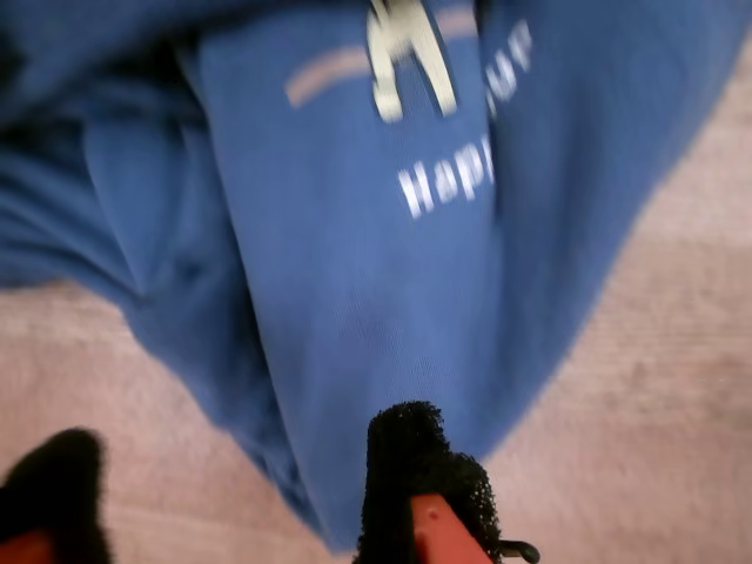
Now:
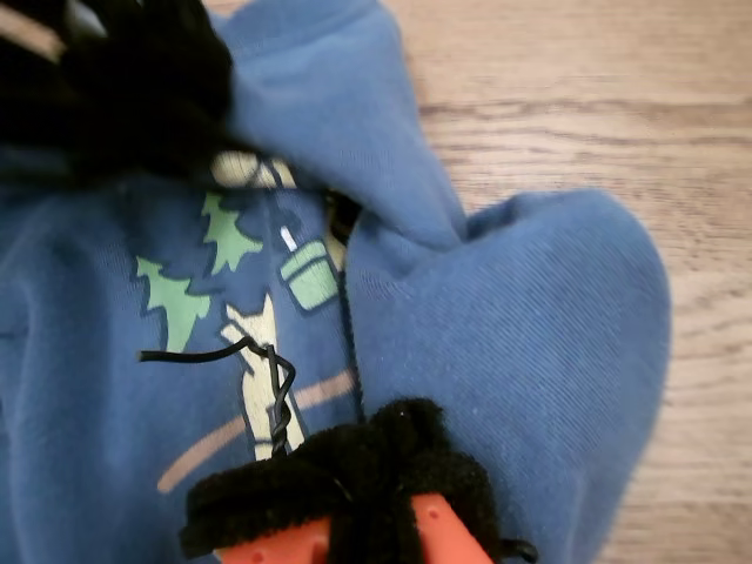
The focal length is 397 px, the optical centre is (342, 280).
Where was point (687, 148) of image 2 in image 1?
out of view
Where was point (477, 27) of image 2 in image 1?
out of view
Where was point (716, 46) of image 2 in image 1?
out of view
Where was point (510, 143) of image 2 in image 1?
out of view
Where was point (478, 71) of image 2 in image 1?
out of view
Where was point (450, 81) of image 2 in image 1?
out of view
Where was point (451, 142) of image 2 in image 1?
out of view
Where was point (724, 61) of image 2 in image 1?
out of view
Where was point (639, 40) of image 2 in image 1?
out of view
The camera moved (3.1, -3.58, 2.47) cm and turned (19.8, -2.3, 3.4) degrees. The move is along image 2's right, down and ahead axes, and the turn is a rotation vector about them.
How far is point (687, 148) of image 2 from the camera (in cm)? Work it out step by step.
Same point in image 1: out of view, so can't triangulate
Estimated depth: about 14.9 cm
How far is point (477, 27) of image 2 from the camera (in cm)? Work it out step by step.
Same point in image 1: out of view, so can't triangulate
Estimated depth: about 17.7 cm
